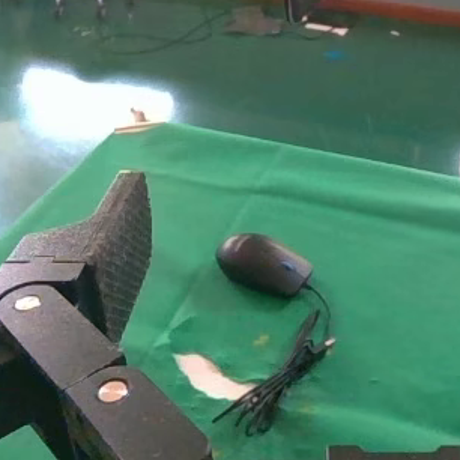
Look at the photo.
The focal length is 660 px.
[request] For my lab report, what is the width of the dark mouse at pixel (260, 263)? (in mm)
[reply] I'd say 56 millimetres.
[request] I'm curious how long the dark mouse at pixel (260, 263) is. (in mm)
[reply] About 99 millimetres, I think.
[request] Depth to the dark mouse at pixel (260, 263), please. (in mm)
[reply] It's 699 millimetres away.
